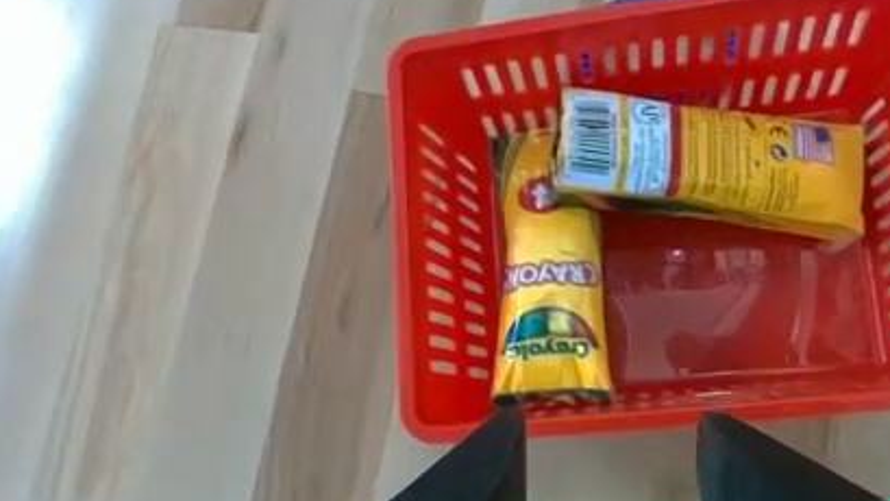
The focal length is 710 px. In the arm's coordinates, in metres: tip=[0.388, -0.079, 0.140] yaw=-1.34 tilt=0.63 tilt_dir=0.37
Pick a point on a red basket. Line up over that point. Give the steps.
Red basket: at (736, 321)
Going straight down, the gripper lands at: (615, 493)
Error right in the picture ≈ 0.040 m
Error up in the picture ≈ 0.052 m
Picture right, in the arm's axes = (cos(yaw), sin(yaw)) = (cos(-1.34), sin(-1.34)) = (0.229, -0.973)
Picture up, in the arm's axes = (-sin(yaw), cos(yaw)) = (0.973, 0.229)
Move = error right * picture right + error up * picture up = 0.040 * (0.229, -0.973) + 0.052 * (0.973, 0.229) = (0.060, -0.027) m
New position = tip + move = (0.388, -0.079) + (0.060, -0.027) = (0.448, -0.106) m
Length of the move = sqrt(0.060^2 + (-0.027)^2) = 0.066 m
Lined up to begin with (within 0.02 m)? 0.066 >= 0.02, so no
